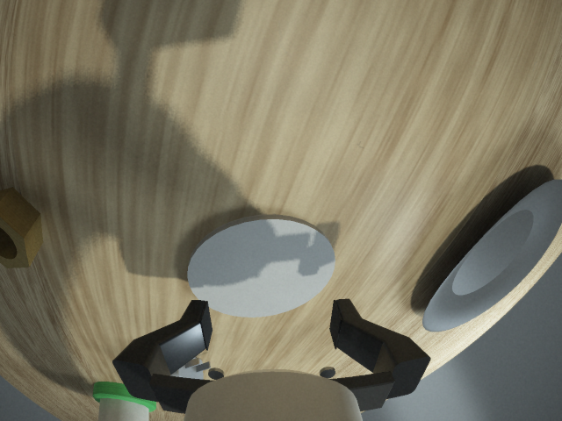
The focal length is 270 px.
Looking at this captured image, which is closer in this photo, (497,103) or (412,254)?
(497,103)

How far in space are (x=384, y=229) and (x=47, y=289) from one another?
23.3cm

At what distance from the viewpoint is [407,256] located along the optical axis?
0.587 ft

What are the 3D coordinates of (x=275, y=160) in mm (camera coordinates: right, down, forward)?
(-2, -22, 117)

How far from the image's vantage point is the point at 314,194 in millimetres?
132

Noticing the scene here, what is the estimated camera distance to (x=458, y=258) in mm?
201

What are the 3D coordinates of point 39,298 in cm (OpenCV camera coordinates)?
(-18.4, 6.7, 14.2)

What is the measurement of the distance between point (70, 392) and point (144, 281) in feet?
1.264

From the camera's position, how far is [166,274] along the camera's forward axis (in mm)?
147

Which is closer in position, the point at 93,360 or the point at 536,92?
the point at 536,92

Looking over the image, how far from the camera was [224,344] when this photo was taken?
20.7 centimetres

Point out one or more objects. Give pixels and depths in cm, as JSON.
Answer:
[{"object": "nut", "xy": [20, 230], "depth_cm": 8.9}, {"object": "plate", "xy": [497, 260], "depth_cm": 21.9}, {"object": "coaster", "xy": [261, 265], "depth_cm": 14.9}]

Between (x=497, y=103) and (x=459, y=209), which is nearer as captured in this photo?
(x=497, y=103)

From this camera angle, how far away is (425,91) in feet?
0.352

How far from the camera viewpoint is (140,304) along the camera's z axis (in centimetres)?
16.0

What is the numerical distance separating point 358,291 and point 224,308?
9.8 centimetres

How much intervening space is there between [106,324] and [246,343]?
117 mm

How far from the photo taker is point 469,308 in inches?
10.04
